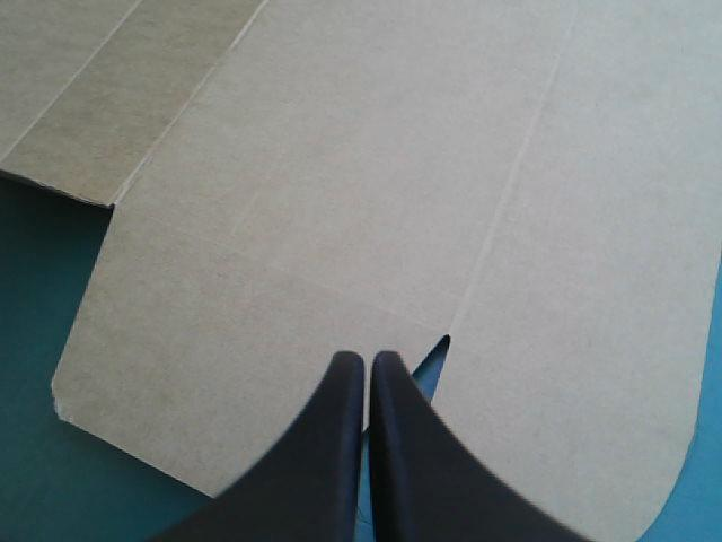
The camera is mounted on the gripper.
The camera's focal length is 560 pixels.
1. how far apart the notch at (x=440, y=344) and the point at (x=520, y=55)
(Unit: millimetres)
186 mm
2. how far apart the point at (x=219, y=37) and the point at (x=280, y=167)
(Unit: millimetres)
114 mm
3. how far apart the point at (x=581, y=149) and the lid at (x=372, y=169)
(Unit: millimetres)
110 mm
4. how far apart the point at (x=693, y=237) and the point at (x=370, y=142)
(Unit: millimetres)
166 mm
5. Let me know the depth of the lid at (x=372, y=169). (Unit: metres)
0.299 m
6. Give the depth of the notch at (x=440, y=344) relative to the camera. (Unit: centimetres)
24.9 cm
